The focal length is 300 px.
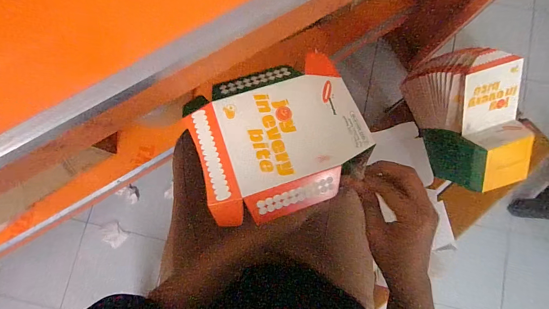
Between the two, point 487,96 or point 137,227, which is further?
point 137,227

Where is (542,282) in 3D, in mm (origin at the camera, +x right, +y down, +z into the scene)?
(1031, 491, 1138)

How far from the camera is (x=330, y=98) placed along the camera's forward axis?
33.0 cm

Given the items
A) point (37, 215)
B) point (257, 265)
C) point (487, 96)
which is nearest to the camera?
point (257, 265)

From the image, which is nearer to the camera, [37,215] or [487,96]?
[487,96]

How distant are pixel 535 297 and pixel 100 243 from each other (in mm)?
1638

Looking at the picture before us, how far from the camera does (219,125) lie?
0.311 m

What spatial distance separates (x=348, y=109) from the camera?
0.329 m

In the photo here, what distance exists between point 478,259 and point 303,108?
121.4 cm

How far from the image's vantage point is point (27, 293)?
101.3cm

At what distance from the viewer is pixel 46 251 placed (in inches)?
39.45

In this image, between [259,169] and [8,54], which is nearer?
[259,169]

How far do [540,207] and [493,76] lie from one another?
95.2 cm

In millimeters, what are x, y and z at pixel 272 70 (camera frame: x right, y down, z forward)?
(-2, -98, 345)

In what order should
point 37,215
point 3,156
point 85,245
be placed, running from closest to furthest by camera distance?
point 3,156 < point 37,215 < point 85,245

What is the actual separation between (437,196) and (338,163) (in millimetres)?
435

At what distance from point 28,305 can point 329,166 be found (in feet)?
4.174

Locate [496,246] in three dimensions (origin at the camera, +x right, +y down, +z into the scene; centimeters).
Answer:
(83.6, 34.5, 111.3)

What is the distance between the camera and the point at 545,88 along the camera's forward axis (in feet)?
4.519

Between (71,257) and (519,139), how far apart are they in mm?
1278

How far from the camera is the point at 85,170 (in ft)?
2.869

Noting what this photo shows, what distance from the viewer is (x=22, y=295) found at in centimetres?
100.9

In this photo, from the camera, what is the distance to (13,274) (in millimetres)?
977
